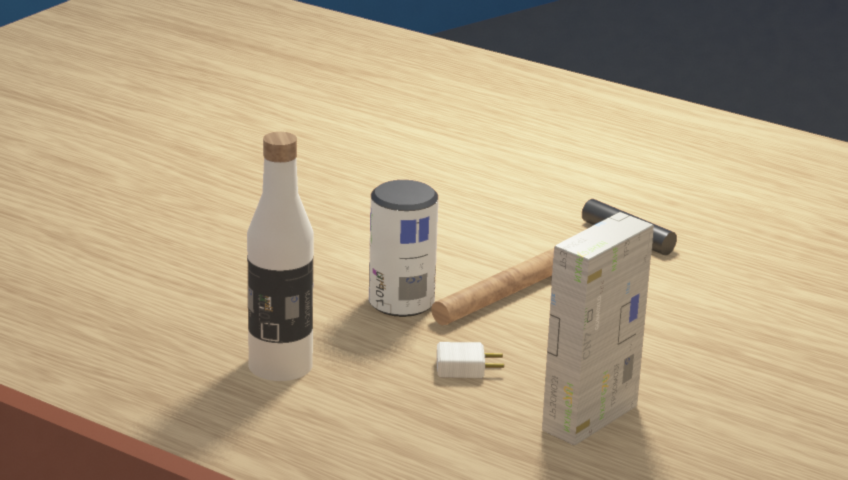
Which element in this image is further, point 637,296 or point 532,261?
point 532,261

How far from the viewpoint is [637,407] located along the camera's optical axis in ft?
5.872

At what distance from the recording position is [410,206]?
1.876 meters

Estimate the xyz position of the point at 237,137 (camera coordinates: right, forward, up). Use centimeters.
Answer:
(-22.0, 231.3, 12.1)

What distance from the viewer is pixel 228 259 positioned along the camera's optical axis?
203.0 centimetres

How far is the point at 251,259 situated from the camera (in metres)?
1.772

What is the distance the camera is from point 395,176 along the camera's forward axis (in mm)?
2228

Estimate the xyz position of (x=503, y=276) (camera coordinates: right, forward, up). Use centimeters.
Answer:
(7.9, 196.0, -3.6)

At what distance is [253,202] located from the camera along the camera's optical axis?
2.155 metres

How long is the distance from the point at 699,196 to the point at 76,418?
0.898 metres

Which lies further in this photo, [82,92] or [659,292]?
[82,92]

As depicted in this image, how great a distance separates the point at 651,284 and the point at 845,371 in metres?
0.237

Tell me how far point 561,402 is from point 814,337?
331mm

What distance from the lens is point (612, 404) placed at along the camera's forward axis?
175.5 cm

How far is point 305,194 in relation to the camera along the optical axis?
85.73 inches

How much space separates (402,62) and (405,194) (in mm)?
677

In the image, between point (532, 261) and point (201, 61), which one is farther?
point (201, 61)

